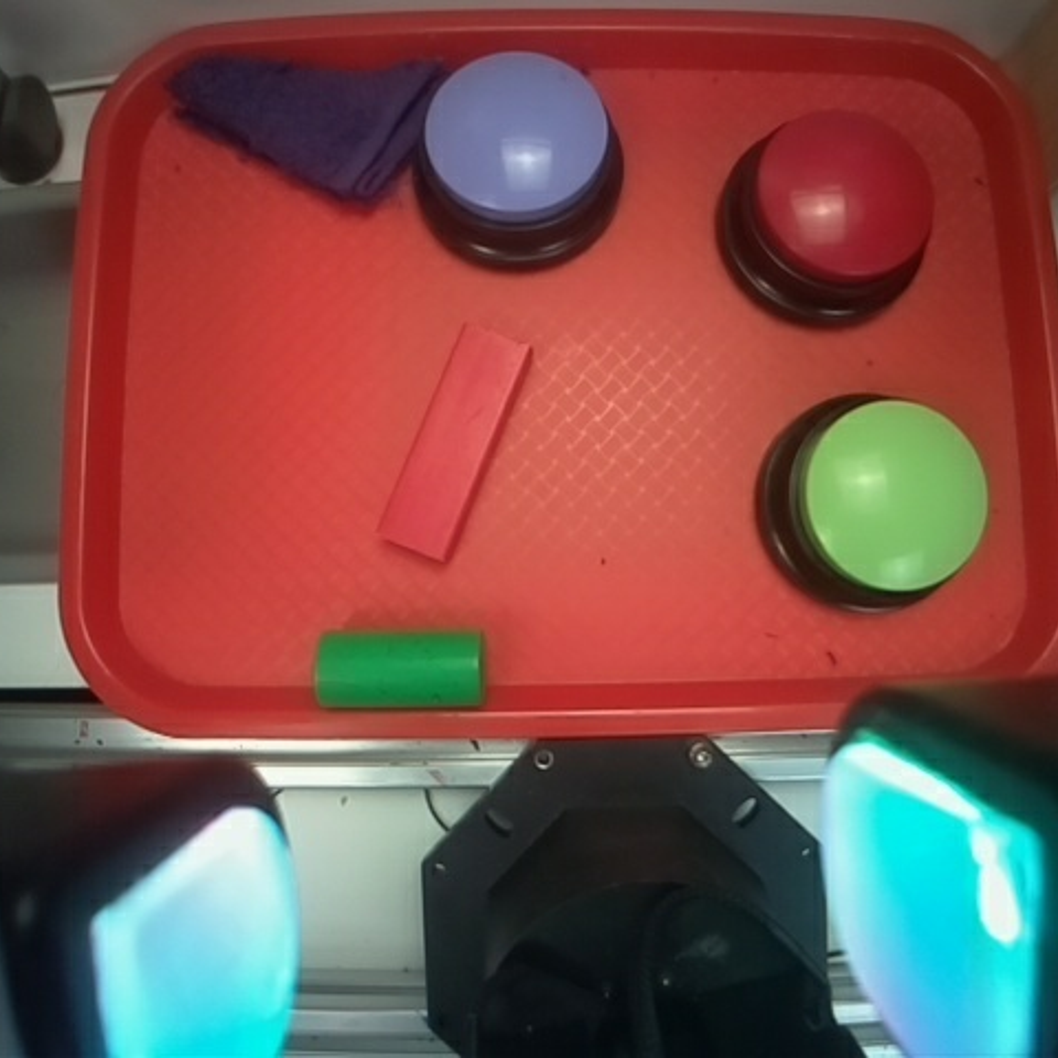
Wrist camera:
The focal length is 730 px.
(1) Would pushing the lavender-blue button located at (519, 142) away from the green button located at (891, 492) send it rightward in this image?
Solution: no
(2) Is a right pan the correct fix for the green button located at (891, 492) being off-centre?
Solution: yes
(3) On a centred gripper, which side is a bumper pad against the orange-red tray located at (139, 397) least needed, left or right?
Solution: right
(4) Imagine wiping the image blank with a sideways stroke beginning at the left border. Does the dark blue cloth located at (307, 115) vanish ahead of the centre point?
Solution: yes
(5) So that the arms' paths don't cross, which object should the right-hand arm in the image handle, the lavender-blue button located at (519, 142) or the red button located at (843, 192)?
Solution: the red button
